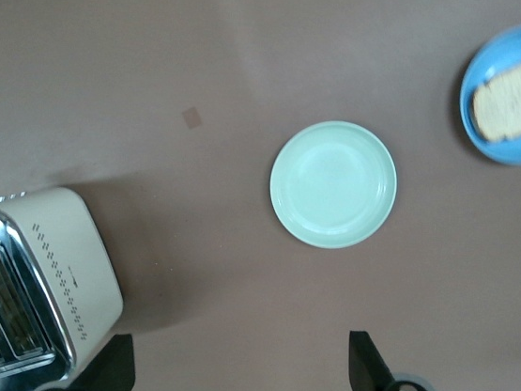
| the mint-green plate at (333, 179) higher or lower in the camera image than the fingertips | higher |
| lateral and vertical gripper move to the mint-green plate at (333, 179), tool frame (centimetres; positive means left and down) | (-11.7, -6.2) |
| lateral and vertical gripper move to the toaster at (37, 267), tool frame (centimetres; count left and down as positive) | (26.8, 3.9) |
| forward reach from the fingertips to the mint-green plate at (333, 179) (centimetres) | 42.8 |
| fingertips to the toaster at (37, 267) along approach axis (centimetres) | 26.9 |
